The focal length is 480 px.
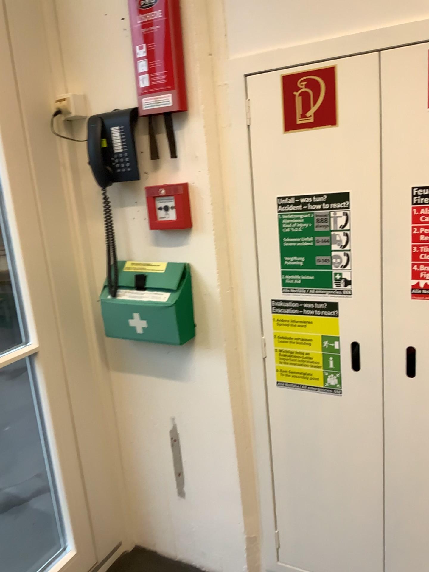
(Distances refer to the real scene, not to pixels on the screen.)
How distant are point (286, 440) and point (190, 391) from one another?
35 centimetres

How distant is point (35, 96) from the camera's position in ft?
4.81

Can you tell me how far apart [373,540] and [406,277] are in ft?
2.70

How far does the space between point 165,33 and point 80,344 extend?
103cm

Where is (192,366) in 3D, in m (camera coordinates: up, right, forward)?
(-0.28, -0.07, 1.55)

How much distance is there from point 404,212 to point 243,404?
2.54ft

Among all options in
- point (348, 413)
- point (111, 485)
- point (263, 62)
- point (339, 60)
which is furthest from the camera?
point (111, 485)

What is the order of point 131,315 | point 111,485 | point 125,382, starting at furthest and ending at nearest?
point 111,485
point 125,382
point 131,315

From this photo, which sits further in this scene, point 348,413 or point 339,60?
point 348,413

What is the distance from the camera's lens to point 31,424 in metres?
2.19

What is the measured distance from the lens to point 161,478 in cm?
177

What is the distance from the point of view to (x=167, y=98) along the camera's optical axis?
1.36m

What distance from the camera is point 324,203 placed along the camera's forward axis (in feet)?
4.21

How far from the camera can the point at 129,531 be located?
190 cm

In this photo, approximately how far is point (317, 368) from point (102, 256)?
0.80m

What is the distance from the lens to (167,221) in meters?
1.45

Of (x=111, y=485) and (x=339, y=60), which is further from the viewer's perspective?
(x=111, y=485)

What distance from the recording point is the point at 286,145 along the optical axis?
1.29 meters

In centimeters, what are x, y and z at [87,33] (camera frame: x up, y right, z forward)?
(77, -39, 149)

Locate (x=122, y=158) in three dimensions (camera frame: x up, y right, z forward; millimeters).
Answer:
(366, -274, 1444)

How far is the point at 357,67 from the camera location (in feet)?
3.83

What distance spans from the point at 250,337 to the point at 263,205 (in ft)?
1.36

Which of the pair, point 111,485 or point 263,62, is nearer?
point 263,62
